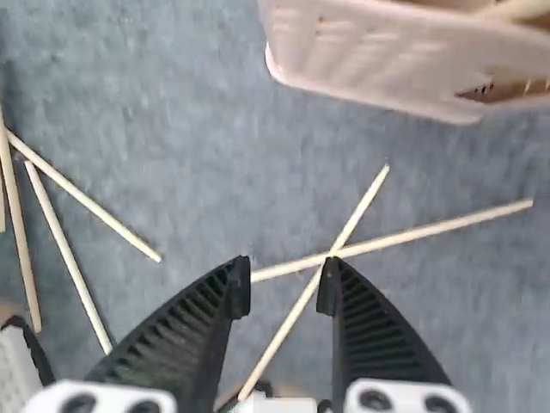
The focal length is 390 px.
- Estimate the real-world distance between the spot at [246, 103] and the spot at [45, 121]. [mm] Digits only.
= 132
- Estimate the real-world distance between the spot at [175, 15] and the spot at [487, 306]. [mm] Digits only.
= 281
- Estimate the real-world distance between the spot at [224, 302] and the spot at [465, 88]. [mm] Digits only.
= 144
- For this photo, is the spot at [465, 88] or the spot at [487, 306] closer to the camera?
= spot at [465, 88]
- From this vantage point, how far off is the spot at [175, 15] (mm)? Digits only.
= 246
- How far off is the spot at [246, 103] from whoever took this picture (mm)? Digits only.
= 251
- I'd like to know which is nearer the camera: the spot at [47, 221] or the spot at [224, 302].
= spot at [224, 302]
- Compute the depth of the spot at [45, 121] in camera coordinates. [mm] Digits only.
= 255
